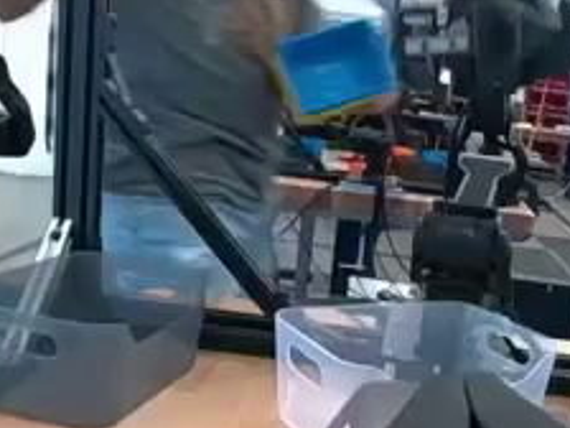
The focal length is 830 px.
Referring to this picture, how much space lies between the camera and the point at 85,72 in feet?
2.581

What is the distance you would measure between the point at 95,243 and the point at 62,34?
0.194 m

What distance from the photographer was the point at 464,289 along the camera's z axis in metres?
0.752

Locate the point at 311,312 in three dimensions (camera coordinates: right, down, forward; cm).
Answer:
(2.4, 8.3, 69.5)

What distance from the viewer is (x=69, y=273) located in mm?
788

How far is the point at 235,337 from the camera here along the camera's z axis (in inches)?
31.81

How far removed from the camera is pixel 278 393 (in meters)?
0.657

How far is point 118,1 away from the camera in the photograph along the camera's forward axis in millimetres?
865

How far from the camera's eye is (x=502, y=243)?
0.761 meters

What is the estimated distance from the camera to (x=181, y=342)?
722 millimetres

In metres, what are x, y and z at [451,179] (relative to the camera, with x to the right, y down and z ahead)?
(0.154, -0.031, 0.751)

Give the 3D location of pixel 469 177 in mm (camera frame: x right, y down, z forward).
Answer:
(166, -33, 730)

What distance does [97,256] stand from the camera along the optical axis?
796 millimetres

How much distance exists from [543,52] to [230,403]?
0.370 metres
